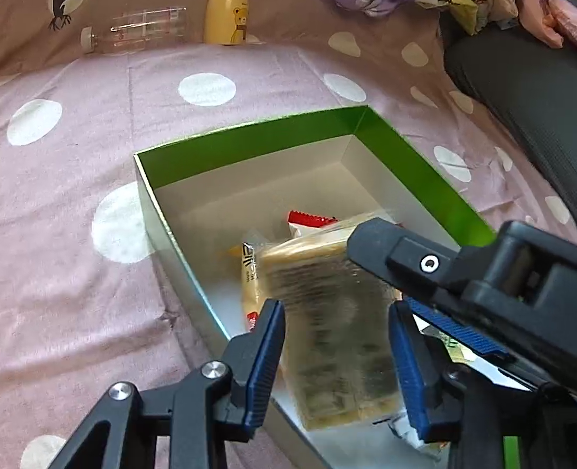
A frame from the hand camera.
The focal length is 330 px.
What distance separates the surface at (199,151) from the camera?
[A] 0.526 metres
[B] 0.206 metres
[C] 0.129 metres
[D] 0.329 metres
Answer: B
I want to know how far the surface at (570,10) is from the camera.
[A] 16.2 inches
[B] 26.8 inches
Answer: A
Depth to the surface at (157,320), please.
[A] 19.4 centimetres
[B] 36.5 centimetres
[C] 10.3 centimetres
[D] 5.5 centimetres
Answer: A
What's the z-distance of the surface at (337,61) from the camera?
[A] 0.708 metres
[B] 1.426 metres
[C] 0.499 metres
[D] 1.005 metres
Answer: C
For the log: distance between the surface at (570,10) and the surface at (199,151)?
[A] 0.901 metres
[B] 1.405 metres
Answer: A
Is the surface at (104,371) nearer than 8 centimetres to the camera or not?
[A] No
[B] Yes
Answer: A
